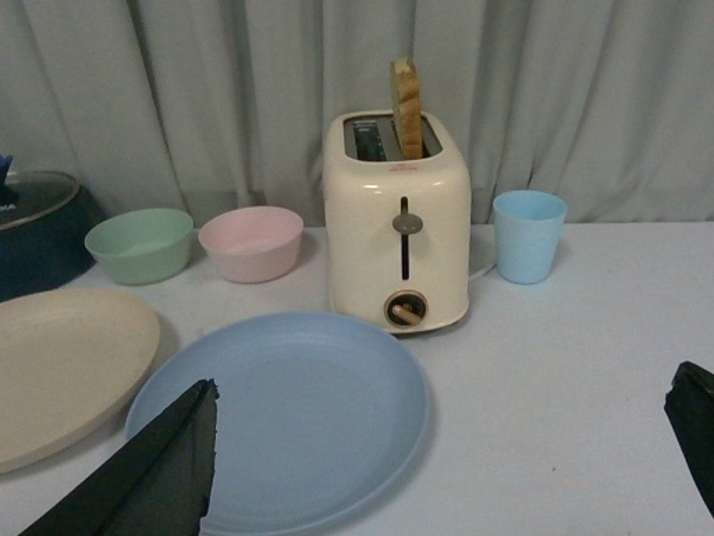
Relative to the camera, point (157,339) sits at a depth of 493 mm.
Relative to the camera, point (267,155) sits at a depth of 650 mm.
Relative to the camera, point (650,3) sits at a depth of 550 mm.
Relative to the camera, point (511,280) sits at a depth of 592 mm.
Relative to the camera, point (668,109) sits at a depth of 604 mm.
Relative to the camera, point (608,302) sits at a depth of 557 mm.
